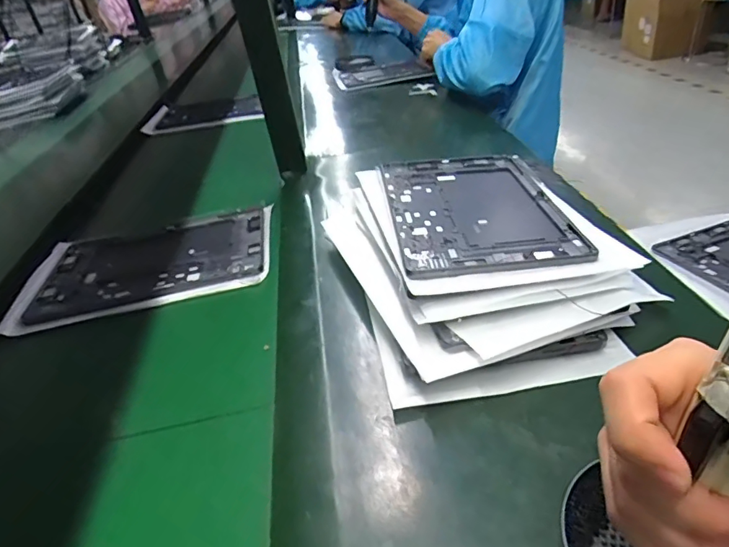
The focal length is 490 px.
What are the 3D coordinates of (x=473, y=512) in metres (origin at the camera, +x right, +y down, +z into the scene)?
(0.068, 0.147, 0.300)

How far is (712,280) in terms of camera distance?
0.66m

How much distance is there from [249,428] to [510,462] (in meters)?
0.19

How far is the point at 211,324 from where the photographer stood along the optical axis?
51.2 cm

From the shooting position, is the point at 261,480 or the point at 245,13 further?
the point at 245,13

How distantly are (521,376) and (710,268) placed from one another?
19.71 inches

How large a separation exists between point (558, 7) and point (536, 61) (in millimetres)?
114

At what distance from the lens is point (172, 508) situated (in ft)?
1.12

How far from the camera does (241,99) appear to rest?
1127 mm

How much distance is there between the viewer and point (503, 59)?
87.8cm

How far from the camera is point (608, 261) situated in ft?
1.32

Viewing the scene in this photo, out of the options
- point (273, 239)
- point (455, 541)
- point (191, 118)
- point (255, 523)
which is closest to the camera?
point (455, 541)

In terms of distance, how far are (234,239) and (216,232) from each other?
0.04 meters

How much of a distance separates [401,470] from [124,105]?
1.94m

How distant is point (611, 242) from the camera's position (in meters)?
0.42

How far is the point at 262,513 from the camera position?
319 millimetres

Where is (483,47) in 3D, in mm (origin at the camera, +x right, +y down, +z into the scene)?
(215, -408, 878)

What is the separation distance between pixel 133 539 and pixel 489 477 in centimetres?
23.5

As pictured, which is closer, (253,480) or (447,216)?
(253,480)

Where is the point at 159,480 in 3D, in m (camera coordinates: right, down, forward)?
(-0.145, 0.147, 0.362)

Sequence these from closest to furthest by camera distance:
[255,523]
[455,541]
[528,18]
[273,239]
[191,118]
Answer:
[455,541] < [255,523] < [273,239] < [528,18] < [191,118]

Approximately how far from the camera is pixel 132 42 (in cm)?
214.3

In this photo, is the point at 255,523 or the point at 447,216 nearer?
the point at 255,523
